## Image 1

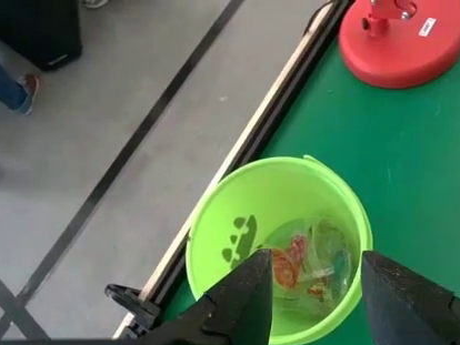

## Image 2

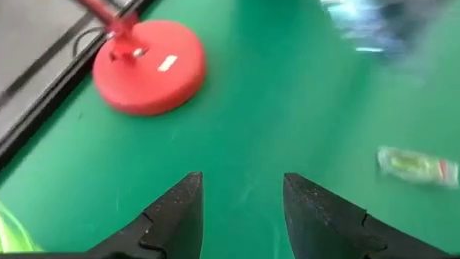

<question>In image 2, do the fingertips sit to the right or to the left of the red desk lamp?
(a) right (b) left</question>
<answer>(a)</answer>
